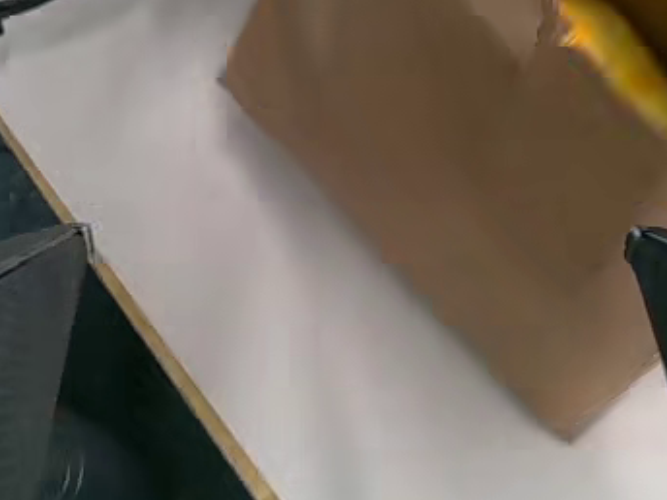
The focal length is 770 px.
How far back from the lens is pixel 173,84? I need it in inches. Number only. 14.5
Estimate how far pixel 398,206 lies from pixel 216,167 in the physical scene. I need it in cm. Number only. 10.6
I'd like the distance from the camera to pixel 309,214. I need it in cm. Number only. 31.6
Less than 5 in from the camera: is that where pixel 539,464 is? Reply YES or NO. NO
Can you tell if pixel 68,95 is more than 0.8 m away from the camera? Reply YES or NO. NO
